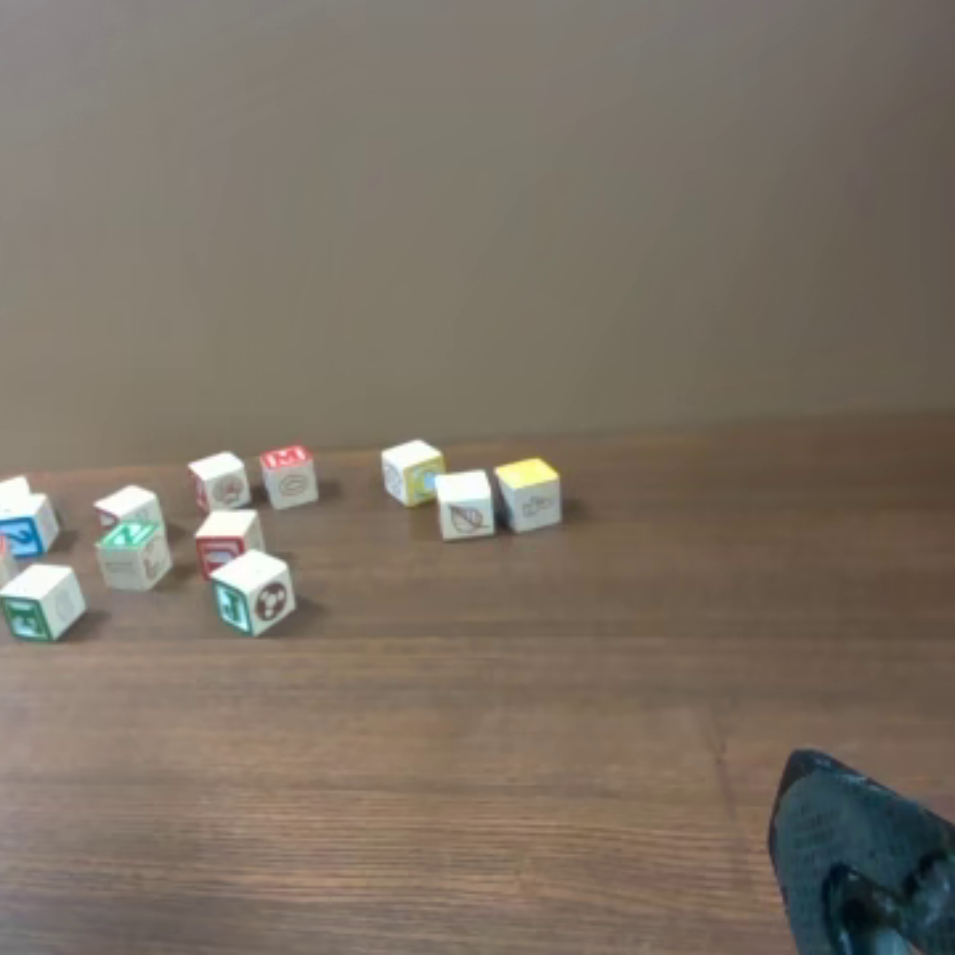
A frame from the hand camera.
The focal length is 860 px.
Q: Suppose the image is cut down the middle and the two halves trade places. Would the red-faced cube at pixel (x=226, y=534) then sit in the right-hand half?
A: Yes.
Q: With x growing to the right, is centre_x minus the pale wooden cube at pixel (x=250, y=582)'s x less than zero?
A: No.
